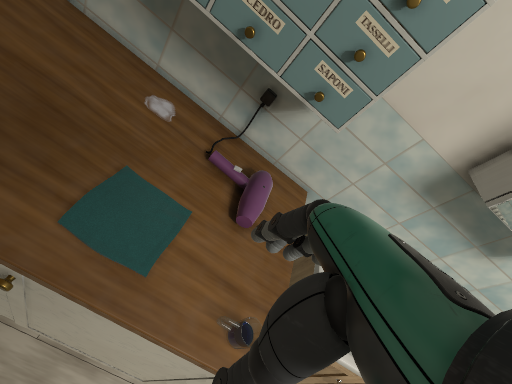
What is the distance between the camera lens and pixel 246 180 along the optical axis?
2.381 feet

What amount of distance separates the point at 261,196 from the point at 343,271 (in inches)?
23.14

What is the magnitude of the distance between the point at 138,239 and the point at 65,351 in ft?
2.990

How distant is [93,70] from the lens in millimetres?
656

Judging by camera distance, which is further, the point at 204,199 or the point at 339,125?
the point at 204,199

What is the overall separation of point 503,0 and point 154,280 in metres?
0.862

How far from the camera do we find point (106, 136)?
1.913ft

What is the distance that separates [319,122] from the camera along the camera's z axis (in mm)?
759

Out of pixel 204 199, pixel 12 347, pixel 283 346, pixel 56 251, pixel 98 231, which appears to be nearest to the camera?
pixel 283 346

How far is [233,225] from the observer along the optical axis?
0.664 metres

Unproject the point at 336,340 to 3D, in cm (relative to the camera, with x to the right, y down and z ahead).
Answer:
(2.7, 5.0, 8.7)

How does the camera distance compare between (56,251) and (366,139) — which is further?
(366,139)

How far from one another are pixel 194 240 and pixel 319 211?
49.1cm

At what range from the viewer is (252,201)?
65.8cm

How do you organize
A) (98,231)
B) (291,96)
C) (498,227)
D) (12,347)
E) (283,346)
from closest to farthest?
(283,346)
(98,231)
(291,96)
(498,227)
(12,347)

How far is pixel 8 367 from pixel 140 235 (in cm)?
93.8

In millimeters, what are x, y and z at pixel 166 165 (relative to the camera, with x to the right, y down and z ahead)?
(-221, -66, 638)

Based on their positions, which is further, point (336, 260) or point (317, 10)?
point (317, 10)

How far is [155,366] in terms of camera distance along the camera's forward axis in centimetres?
72.4

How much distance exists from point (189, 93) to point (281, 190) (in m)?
0.426

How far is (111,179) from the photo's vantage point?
1.751 feet

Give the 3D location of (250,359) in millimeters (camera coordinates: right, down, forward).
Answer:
(-2, 73, 112)

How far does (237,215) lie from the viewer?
2.115ft
